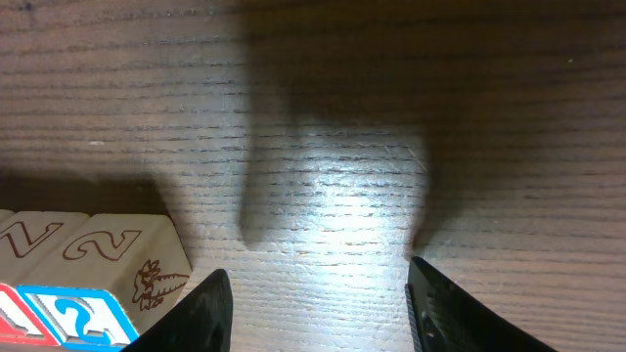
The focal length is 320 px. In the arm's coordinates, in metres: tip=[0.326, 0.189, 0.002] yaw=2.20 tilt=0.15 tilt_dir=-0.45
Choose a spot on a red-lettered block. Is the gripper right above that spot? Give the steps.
Red-lettered block: at (22, 329)
Where the gripper would land: (314, 263)
Offset right in the image ≈ -0.084 m
Offset up in the image ≈ -0.010 m
Image right, in the arm's axes = (cos(yaw), sin(yaw)) = (cos(2.20), sin(2.20)) = (-0.589, 0.808)
Image up, in the arm's axes = (-sin(yaw), cos(yaw)) = (-0.808, -0.589)
Move = offset right * image right + offset up * image up = -0.084 * (-0.589, 0.808) + (-0.010) * (-0.808, -0.589) = (0.058, -0.062) m
New position = tip + move = (0.326, 0.189) + (0.058, -0.062) = (0.384, 0.127) m
Distance to move = sqrt(0.058^2 + (-0.062)^2) = 0.085 m
Lined up (within 0.02 m)? 0.085 >= 0.02, so no
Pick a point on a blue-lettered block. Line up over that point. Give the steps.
Blue-lettered block: at (83, 317)
Where the gripper would land: (314, 263)
Offset right in the image ≈ -0.060 m
Offset up in the image ≈ 0.001 m
Image right, in the arm's axes = (cos(yaw), sin(yaw)) = (cos(2.20), sin(2.20)) = (-0.589, 0.808)
Image up, in the arm's axes = (-sin(yaw), cos(yaw)) = (-0.808, -0.589)
Move = offset right * image right + offset up * image up = -0.060 * (-0.589, 0.808) + 0.001 * (-0.808, -0.589) = (0.035, -0.049) m
New position = tip + move = (0.326, 0.189) + (0.035, -0.049) = (0.361, 0.140) m
Distance to move = sqrt(0.035^2 + (-0.049)^2) = 0.060 m
Lined up before moving (within 0.02 m)? 0.060 >= 0.02, so no
